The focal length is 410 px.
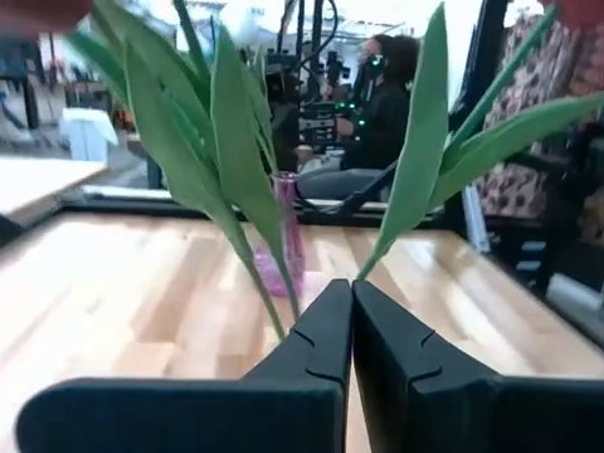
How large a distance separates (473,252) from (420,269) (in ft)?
0.49

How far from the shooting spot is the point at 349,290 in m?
0.10

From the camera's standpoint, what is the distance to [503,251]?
832 millimetres

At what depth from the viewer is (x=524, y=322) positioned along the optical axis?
489 mm

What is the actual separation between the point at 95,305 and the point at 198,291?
0.12 m

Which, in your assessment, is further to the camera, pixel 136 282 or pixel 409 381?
pixel 136 282

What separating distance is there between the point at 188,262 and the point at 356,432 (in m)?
0.36

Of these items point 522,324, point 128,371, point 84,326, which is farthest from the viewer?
point 522,324

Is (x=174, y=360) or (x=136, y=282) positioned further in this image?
(x=136, y=282)

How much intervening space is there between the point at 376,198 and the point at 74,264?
0.56 meters

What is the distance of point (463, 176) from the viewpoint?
6.75 inches

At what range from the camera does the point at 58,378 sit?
35.7cm

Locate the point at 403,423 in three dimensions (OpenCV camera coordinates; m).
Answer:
(0.016, 0.031, 0.063)

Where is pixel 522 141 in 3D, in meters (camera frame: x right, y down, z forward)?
(0.093, -0.036, 0.167)

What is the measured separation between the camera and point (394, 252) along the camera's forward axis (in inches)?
27.04

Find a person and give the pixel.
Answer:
(388,107)

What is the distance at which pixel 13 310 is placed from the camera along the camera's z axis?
44.9cm

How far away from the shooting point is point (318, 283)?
22.13 inches
